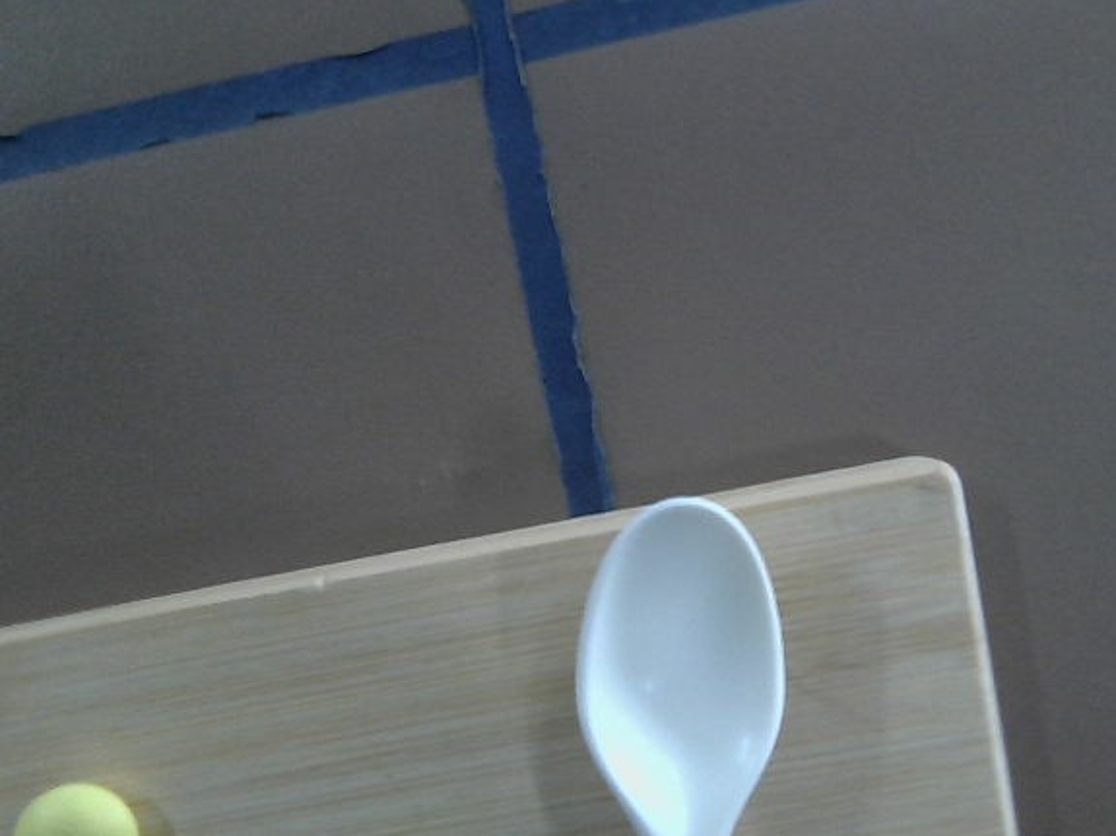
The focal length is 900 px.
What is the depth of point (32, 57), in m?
0.18
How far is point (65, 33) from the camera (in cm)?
18.1
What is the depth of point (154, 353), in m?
0.18
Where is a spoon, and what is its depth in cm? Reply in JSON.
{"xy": [680, 646], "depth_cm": 14.9}
